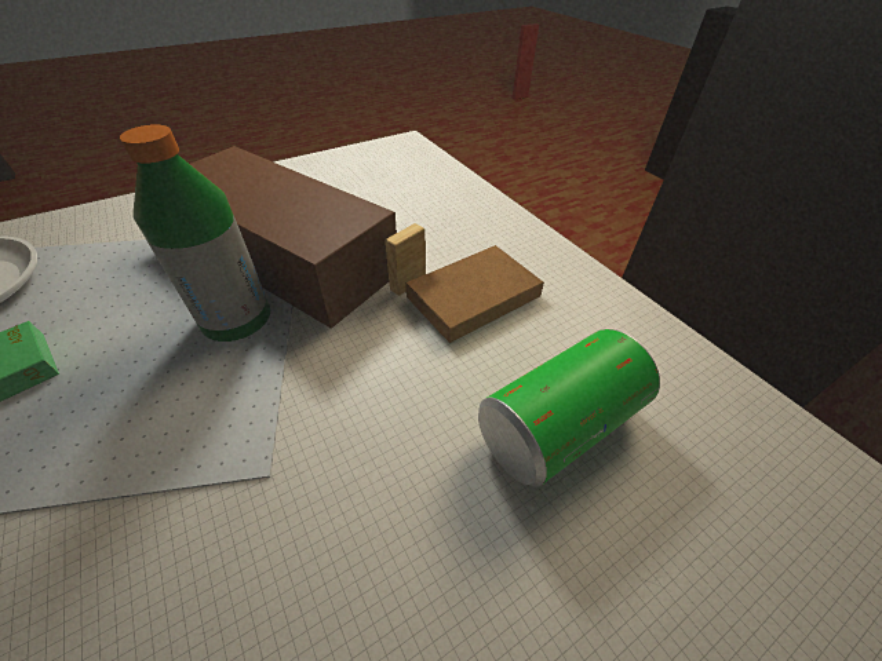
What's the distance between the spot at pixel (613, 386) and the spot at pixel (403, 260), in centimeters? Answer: 22.1 centimeters
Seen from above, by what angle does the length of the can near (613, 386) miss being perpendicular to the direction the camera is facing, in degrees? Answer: 34 deg
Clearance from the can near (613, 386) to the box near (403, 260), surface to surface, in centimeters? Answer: 16.6 centimeters
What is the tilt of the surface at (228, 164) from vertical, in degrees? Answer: 90 deg
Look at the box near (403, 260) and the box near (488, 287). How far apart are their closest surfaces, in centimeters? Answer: 0.6 centimeters
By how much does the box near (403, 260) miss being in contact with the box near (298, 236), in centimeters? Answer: 0.7 centimeters
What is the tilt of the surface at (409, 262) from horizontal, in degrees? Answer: 90 deg
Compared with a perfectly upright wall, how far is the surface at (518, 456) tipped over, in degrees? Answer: 0 deg
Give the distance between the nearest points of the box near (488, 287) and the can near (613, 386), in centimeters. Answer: 8.5 centimeters
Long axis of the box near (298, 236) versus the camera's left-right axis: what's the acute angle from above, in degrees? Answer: 35 deg
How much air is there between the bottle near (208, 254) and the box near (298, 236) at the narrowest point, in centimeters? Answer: 1.0 centimeters
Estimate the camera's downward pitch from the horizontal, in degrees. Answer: 47 deg
